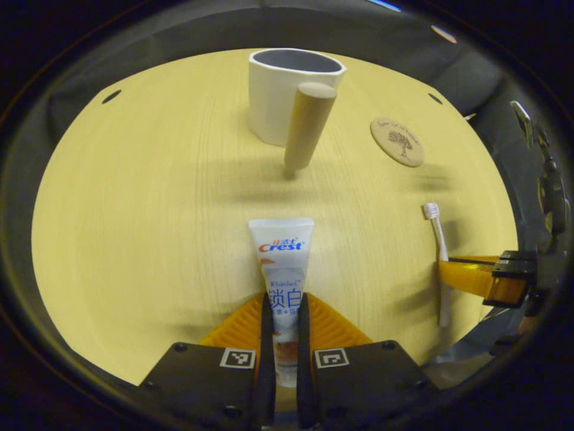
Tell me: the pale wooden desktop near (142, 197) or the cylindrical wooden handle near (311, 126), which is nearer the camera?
The cylindrical wooden handle.

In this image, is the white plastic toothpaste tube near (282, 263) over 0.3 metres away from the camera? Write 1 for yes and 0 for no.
0

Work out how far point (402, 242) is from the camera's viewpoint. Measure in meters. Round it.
0.17 metres.

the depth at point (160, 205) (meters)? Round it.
0.15 metres.

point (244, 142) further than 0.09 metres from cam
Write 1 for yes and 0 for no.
1

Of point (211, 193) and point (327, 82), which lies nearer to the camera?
Point (327, 82).

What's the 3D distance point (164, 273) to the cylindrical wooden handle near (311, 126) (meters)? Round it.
0.17 metres.

